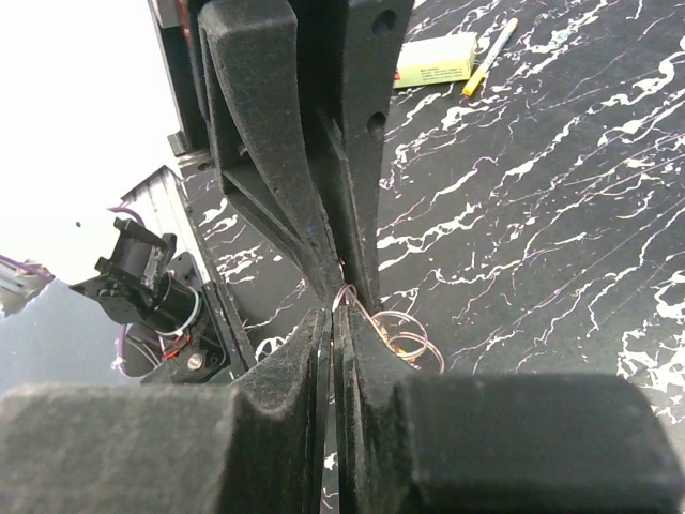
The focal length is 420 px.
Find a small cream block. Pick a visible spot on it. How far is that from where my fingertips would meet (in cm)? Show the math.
Where the fingertips would meet: pixel (320, 308), depth: about 14.9 cm
Small cream block: pixel (439, 59), depth: about 53.0 cm
Ahead = object depth - fingertip depth = 53.0 - 14.9 = 38.1 cm
Right of the fingertips: about 13.0 cm
Down from the fingertips: about -27.2 cm
Straight-line distance = sqrt(ahead^2 + right^2 + down^2) = sqrt(38.1^2 + 13.0^2 + (-27.2)^2) = 48.6 cm
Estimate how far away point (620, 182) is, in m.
0.389
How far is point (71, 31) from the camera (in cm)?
54.0
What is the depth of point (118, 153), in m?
0.670
